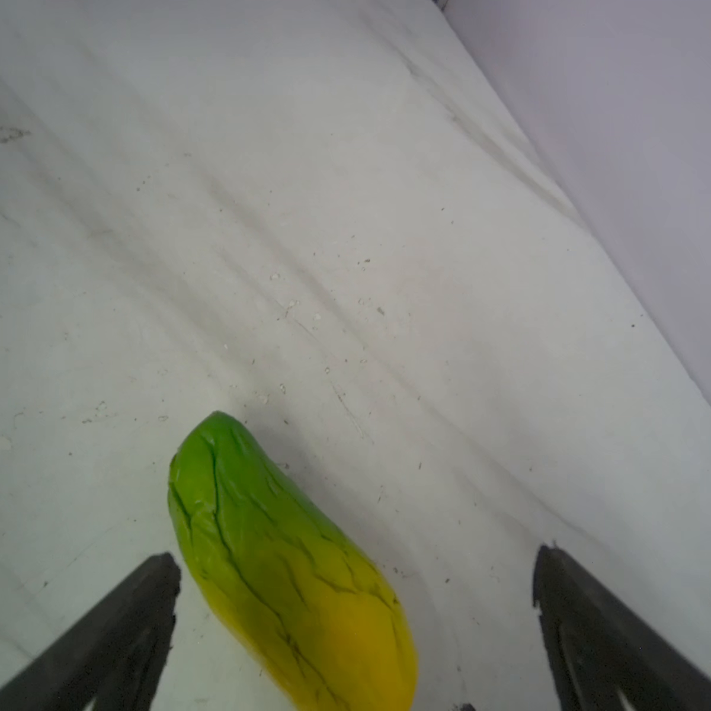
> Before grasping the green-yellow mango-like fruit at pixel (297, 591), what lateral and vertical alignment move is needed?
Aligning the claw with the green-yellow mango-like fruit at pixel (297, 591) in the tool frame takes 0.7 inches to the left and 1.6 inches down.
> If the hand keeps moving straight where it points, how far until the fingertips are level with the green-yellow mango-like fruit at pixel (297, 591)?
The gripper's remaining advance to be level with the green-yellow mango-like fruit at pixel (297, 591) is 0.9 inches.
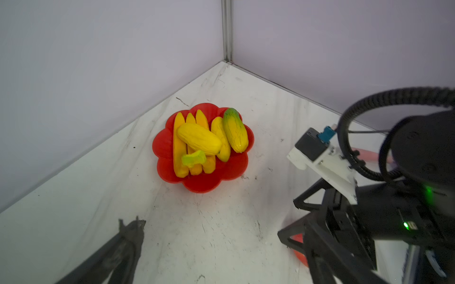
> If the hand keeps moving straight where it points, how far until the fingertips are level with the fruit-filled scalloped red plastic bowl at pixel (201, 184)?
The gripper's remaining advance to be level with the fruit-filled scalloped red plastic bowl at pixel (201, 184) is 8.4 inches.
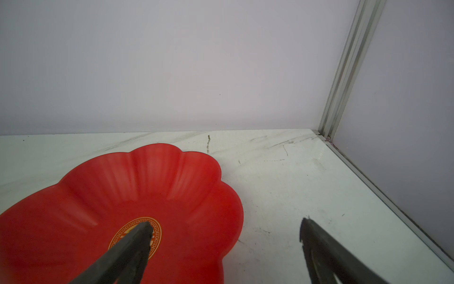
> If the hand keeps moving straight where it points, how far until the fingertips are level with the fruit-filled scalloped red plastic bowl at pixel (159, 184)?
The gripper's remaining advance to be level with the fruit-filled scalloped red plastic bowl at pixel (159, 184) is 5.3 inches.
